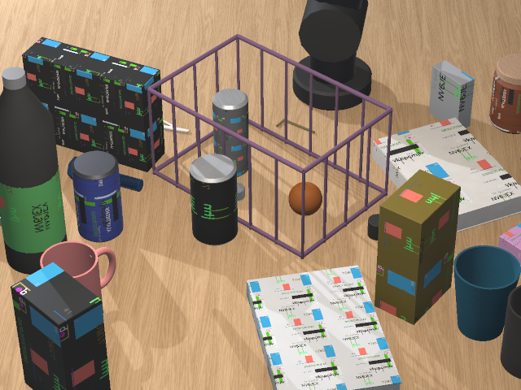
### between pixel 426,236 and the box seen at 97,101 which is further from camera
Tell me briefly.
The box seen at 97,101 sits farther back.

### Does the can seen at 98,196 sit beyond the 4 m mark from the camera?
Nope

### Measure the straight-line distance from the can seen at 98,196 to the box seen at 97,101. Measure in m. Tell me briefly.
My estimate is 0.20 m.

### Camera distance of the bottle seen at 28,175, in m? Tell me briefly.
Around 1.98 m.

### Camera-to-pixel 383,237 range, in m? Tell me briefly.
It's 1.95 m away.

### Out of pixel 19,124 and pixel 84,93, which is closer in? Tell me briefly.
That would be pixel 19,124.

### Need depth of pixel 102,132 from the camera. Measure in m. Tell me briefly.
Around 2.26 m.

